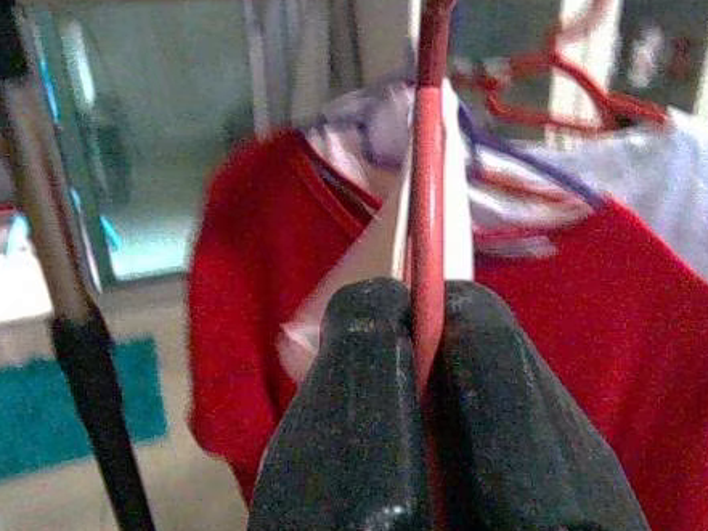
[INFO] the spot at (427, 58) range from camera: 0.09 meters
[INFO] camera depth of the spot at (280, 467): 0.06 meters
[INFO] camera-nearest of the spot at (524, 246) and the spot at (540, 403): The spot at (540, 403)
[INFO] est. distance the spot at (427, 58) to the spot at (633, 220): 0.32 meters
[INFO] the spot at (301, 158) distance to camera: 0.39 meters
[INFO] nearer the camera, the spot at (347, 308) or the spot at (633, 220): The spot at (347, 308)
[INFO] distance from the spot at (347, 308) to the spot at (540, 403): 0.03 meters
